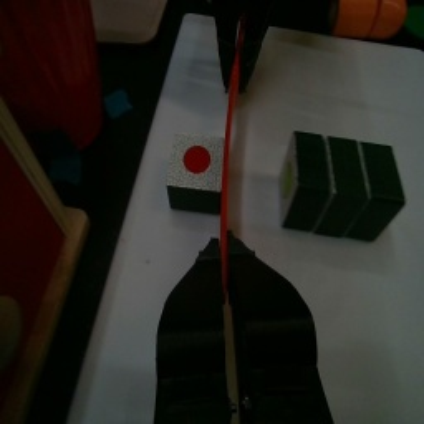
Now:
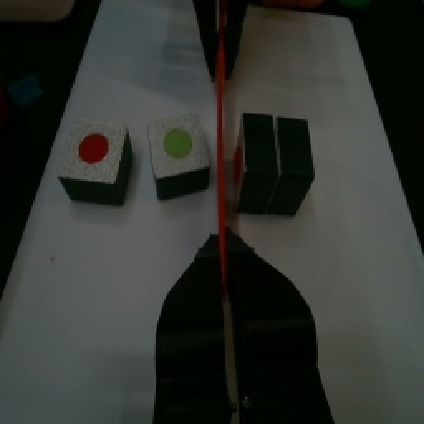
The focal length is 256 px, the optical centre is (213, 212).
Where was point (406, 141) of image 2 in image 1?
out of view
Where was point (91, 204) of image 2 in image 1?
[179, 211]
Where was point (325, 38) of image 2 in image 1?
[395, 69]
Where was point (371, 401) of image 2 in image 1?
out of view
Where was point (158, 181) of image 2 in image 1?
moved
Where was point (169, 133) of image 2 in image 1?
moved
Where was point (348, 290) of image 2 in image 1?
out of view
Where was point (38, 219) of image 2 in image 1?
[132, 220]
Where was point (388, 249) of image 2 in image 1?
out of view
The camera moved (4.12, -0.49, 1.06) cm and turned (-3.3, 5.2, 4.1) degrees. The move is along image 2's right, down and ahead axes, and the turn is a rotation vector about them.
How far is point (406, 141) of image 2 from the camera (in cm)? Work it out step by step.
Match in image 1: out of view, so can't triangulate
Depth by eye ≈ 22.0 cm
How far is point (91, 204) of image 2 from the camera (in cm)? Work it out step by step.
Match in image 1: (179, 211)
Lens distortion: small
With the camera's turn undone = (179, 211) rotated by (3.3, -5.2, -4.1) degrees = (154, 199)
Disparity in x = 154 − 91 = 63 px
Pixels from centre = 154 − 213 = -59 px
Depth = (focal length × move right − pixels from centre × move ahead) ÷ disparity = (256 × 4.12 − (-59) × 1.06) ÷ 63 = (1054.72 − (-62.54)) ÷ 63 = 1117.26 ÷ 63 = 17.7 cm
